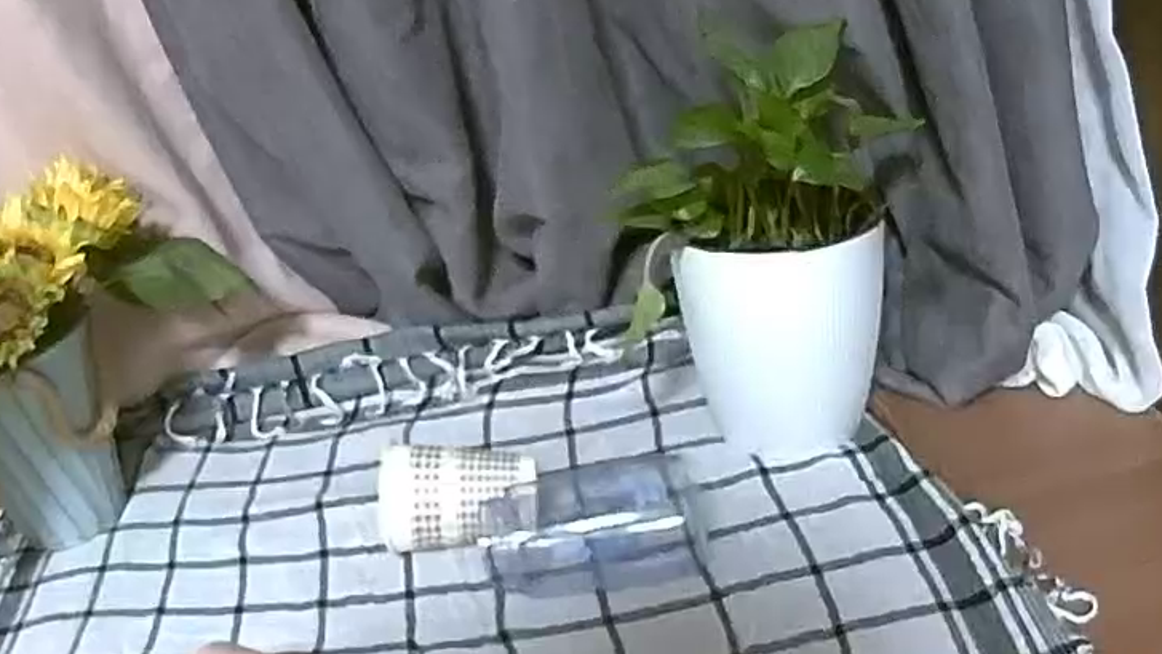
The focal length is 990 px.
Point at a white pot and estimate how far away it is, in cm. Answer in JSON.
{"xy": [783, 331], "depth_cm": 58.7}
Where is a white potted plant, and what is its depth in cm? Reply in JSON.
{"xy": [766, 186], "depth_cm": 59.0}
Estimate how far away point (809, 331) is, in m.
0.588
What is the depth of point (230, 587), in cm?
60.4
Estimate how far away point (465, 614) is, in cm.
55.3
